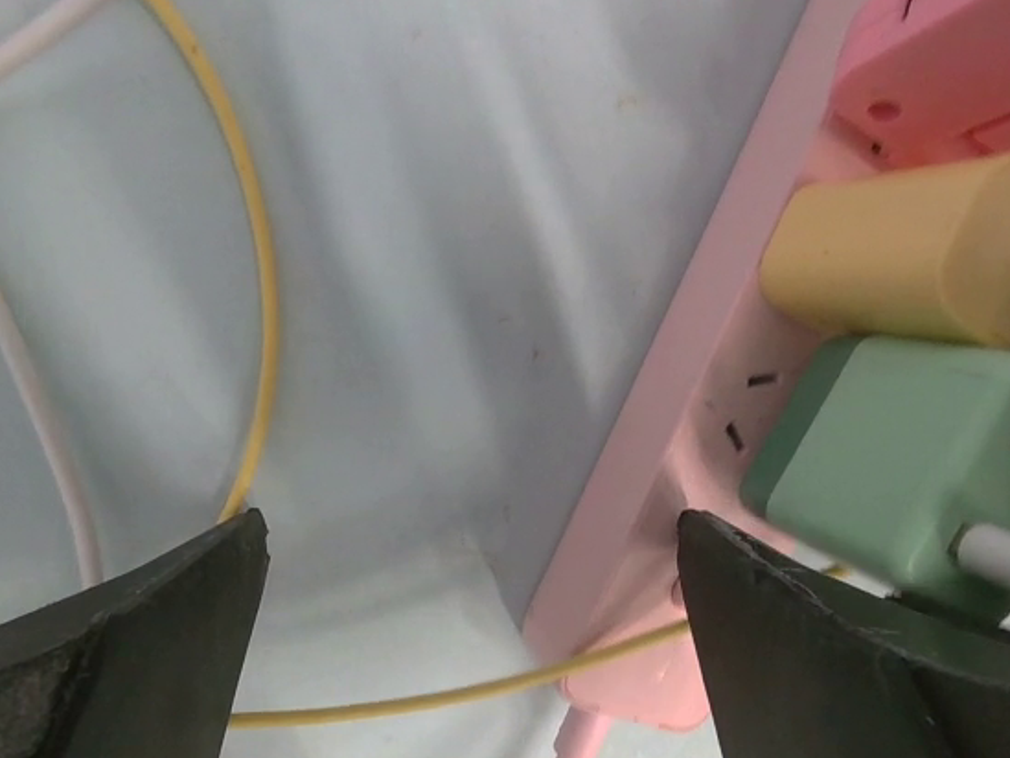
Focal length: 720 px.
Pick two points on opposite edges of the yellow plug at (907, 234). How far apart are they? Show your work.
Actual size ≈ 2.9 cm
Opposite edges: (907, 170), (907, 337)
Apparent size = 337 - 170 = 167 px
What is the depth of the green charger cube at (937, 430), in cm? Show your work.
Actual size ≈ 3.9 cm
Opposite edges: (868, 572), (978, 349)
Apparent size = √((978 - 868)² + (572 - 349)²) = 249 px
Depth = focal length × actual size / apparent size = 720 × 3.9 / 249 = 11.3 cm
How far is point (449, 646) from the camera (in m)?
0.172
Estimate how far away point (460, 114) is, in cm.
14.8
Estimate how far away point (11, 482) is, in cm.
13.6
